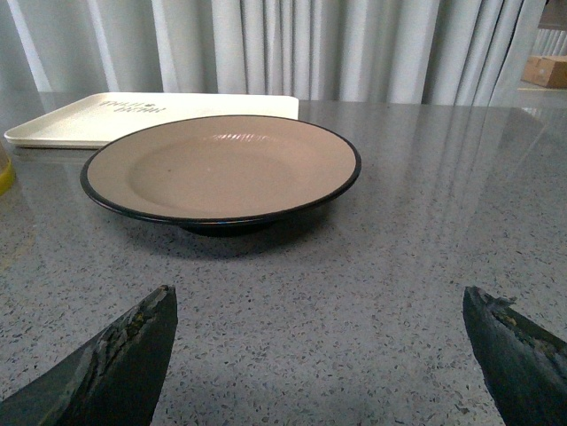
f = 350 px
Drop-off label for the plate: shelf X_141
How much distance separates the camera from the plate at (222, 169)? No need to be exact.
Answer:
35cm
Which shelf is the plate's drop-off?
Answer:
The plate's drop-off is shelf X_141.
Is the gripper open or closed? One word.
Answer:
Open
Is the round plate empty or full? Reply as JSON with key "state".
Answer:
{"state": "empty"}
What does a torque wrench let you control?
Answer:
How tightly a fastener is turned
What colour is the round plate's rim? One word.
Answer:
Black
